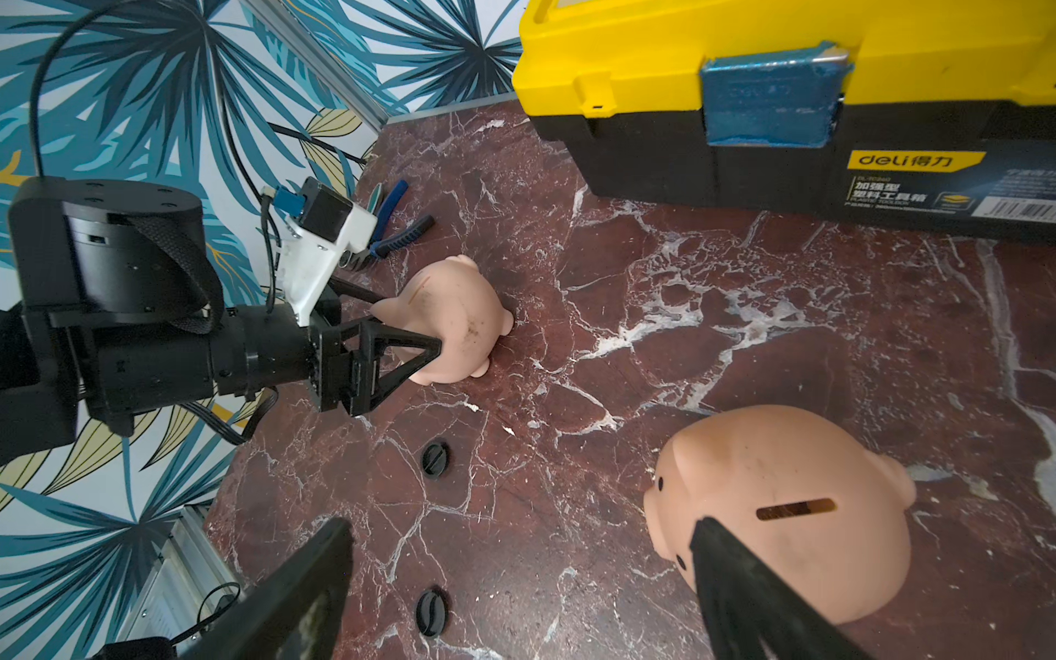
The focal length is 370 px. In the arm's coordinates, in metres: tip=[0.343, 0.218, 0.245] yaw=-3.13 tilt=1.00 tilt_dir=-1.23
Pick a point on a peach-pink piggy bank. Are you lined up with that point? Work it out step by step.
Peach-pink piggy bank: pixel (764, 468)
Where the gripper would land if lowered vertically: (645, 528)
Gap right in the image ≈ 0.067 m
Gap up in the image ≈ 0.025 m
Image right, in the arm's axes = (cos(yaw), sin(yaw)) = (cos(-3.13), sin(-3.13)) = (-1.000, -0.012)
Image up, in the arm's axes = (-sin(yaw), cos(yaw)) = (0.012, -1.000)
Move = gap right × image right + gap up × image up = 0.067 × (-1.000, -0.012) + 0.025 × (0.012, -1.000) = (-0.067, -0.026) m
New position = tip + move = (0.343, 0.218) + (-0.067, -0.026) = (0.276, 0.192) m
Length of the move = √((-0.067)² + (-0.026)²) = 0.072 m
Lined up (within 0.02 m)? 0.072 ≥ 0.02, so no
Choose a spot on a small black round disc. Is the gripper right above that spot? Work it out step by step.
Small black round disc: pixel (430, 612)
Where the gripper would land if lowered vertically: (645, 528)
Gap right in the image ≈ -0.215 m
Gap up in the image ≈ -0.069 m
Image right, in the arm's axes = (cos(yaw), sin(yaw)) = (cos(-3.13), sin(-3.13)) = (-1.000, -0.012)
Image up, in the arm's axes = (-sin(yaw), cos(yaw)) = (0.012, -1.000)
Move = gap right × image right + gap up × image up = -0.215 × (-1.000, -0.012) + (-0.069) × (0.012, -1.000) = (0.214, 0.072) m
New position = tip + move = (0.343, 0.218) + (0.214, 0.072) = (0.557, 0.290) m
Length of the move = √(0.214² + 0.072²) = 0.226 m
Lined up (within 0.02 m)? 0.226 ≥ 0.02, so no
